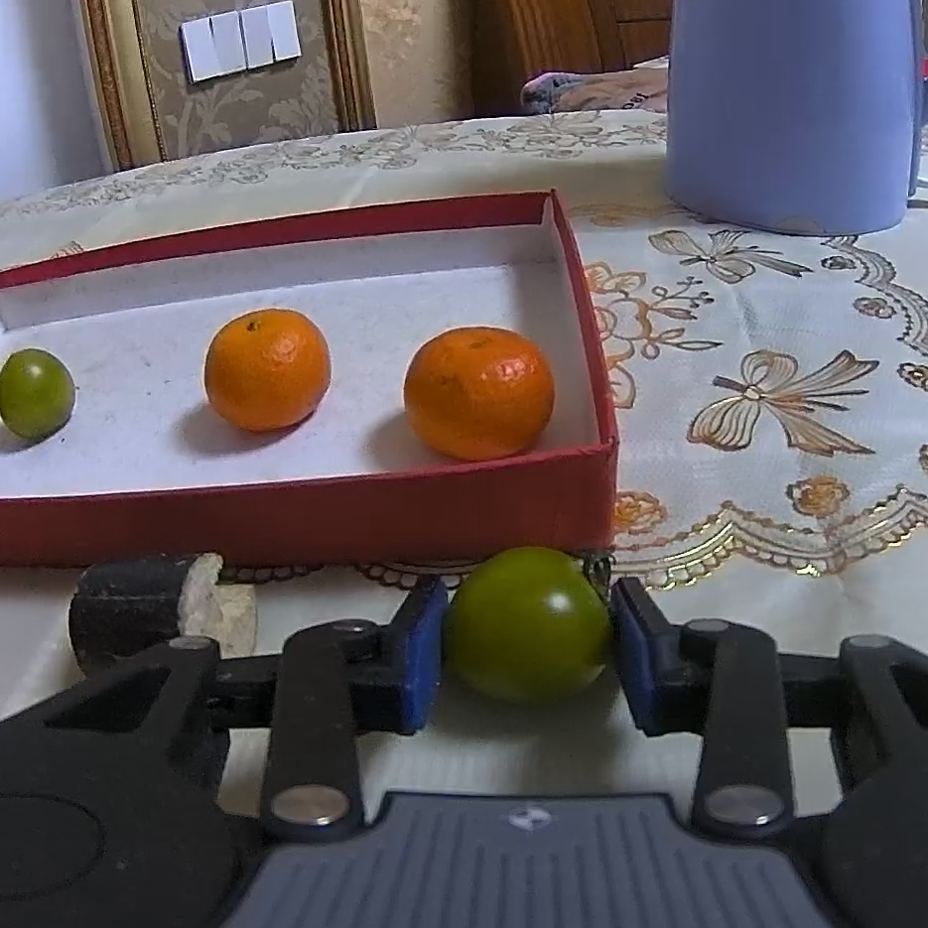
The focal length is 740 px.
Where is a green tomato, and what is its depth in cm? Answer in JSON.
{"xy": [526, 623], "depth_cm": 12.2}
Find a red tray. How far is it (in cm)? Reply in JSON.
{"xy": [201, 521], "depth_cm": 17.2}
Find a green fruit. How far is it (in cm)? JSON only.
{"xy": [35, 392], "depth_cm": 23.8}
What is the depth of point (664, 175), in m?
0.46
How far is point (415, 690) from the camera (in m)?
0.10
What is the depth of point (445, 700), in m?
0.15
